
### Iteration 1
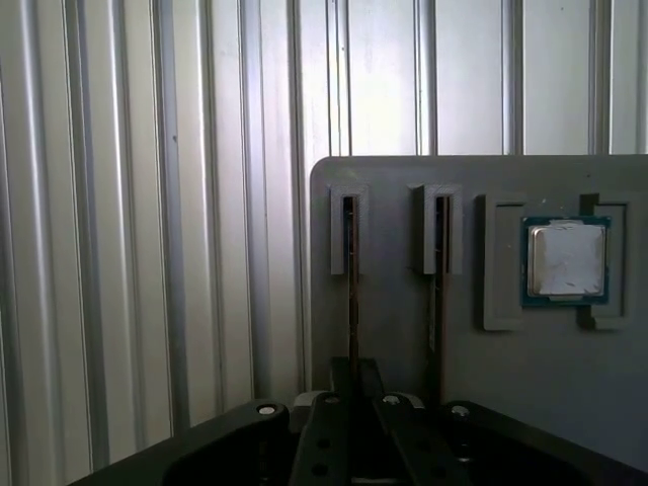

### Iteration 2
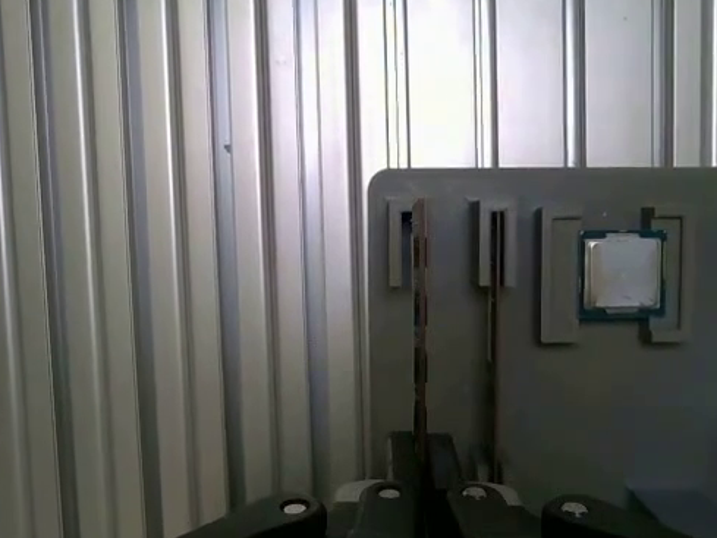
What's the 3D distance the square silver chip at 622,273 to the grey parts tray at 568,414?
Straight line: 67mm.
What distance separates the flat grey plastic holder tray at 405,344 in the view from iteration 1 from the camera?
I'd estimate 178mm.
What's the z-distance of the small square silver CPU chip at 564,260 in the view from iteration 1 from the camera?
Its depth is about 163mm.
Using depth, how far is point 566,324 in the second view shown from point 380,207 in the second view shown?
Best guess: 93mm.
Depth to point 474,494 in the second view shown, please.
Somewhere near 119mm.
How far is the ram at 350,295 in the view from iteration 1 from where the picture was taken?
About 173mm.
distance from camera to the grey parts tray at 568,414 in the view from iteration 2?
Maybe 253mm.
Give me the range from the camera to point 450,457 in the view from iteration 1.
Point 450,457 in the view from iteration 1 sits about 83mm away.
